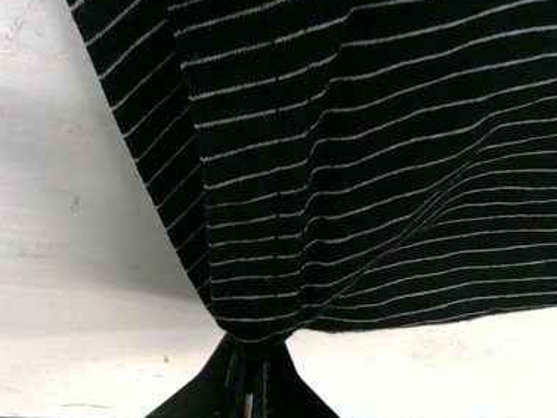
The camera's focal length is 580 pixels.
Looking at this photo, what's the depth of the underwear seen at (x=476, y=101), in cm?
I'd say 10.8 centimetres.
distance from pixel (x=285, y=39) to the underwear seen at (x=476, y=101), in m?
Roughly 0.041 metres in a straight line.
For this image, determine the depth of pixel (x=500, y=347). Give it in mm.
About 192 millimetres from the camera.
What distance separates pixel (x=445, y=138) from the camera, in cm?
Looks like 11.1 centimetres.
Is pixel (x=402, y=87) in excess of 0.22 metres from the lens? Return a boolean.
false
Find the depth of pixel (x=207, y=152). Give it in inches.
About 3.8 inches from the camera.
